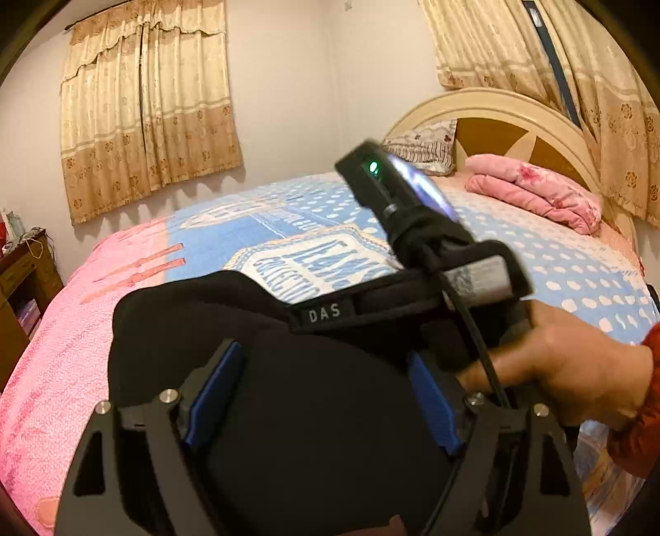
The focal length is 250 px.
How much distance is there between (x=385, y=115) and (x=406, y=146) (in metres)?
0.445

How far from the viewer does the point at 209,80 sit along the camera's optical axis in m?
1.252

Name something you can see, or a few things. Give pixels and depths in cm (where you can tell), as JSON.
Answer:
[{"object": "cream headboard", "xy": [495, 107], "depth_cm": 80.8}, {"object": "bulky black fabric garment", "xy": [314, 417]}]

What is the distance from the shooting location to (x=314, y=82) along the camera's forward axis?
164.7 cm

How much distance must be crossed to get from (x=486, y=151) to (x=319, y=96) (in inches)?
57.38

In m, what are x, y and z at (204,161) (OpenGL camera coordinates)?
(-0.833, 0.842, -1.510)

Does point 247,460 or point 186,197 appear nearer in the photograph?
point 247,460

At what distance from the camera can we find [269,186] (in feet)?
3.685

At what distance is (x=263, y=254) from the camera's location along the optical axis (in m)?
0.465

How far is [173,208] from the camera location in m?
1.567

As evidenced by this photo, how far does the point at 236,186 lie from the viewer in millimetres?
1751

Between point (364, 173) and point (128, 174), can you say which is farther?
point (128, 174)

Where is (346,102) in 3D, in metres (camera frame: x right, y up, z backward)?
(0.208, 1.483, -1.710)

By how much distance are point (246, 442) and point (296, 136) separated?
83.76 inches

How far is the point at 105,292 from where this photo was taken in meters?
0.407

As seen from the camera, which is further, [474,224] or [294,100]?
[294,100]

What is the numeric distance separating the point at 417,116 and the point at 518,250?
126.8cm

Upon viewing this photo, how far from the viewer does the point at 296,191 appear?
0.941m
